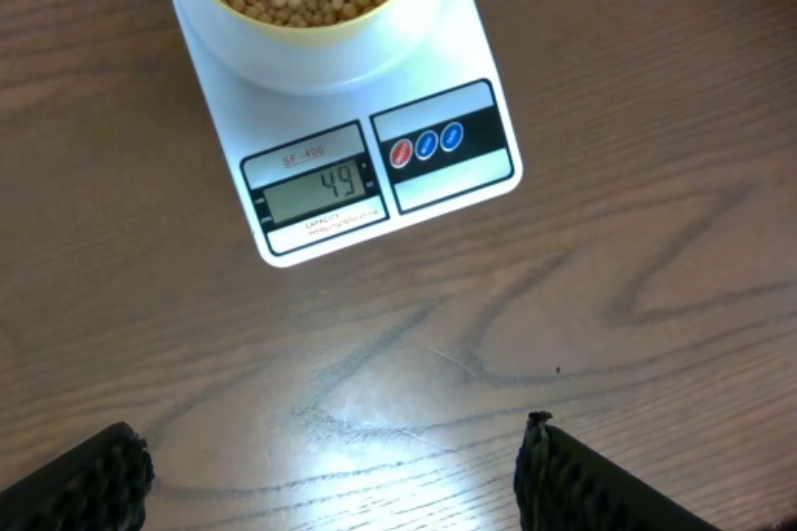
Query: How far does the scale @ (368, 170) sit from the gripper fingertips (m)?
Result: 0.198
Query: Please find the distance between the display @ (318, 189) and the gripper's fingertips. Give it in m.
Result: 0.194
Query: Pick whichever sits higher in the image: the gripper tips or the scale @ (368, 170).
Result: the scale @ (368, 170)
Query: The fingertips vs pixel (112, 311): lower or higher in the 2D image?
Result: lower
